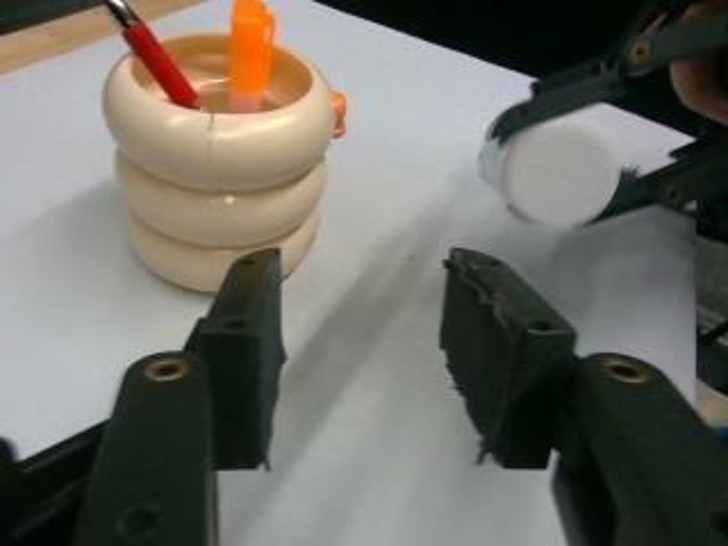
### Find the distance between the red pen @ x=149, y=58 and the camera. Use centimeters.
Looks like 20.3 centimeters.

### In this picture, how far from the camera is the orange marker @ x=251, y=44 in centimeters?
Its depth is about 21.5 centimeters.

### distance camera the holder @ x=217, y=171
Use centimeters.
Somewhere near 19.2 centimeters.

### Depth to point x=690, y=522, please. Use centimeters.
Its depth is about 4.9 centimeters.

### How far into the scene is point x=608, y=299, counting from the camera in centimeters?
It's 31.2 centimeters away.

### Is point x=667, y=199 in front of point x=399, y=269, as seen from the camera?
yes

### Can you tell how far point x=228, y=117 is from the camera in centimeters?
18.6 centimeters, roughly.

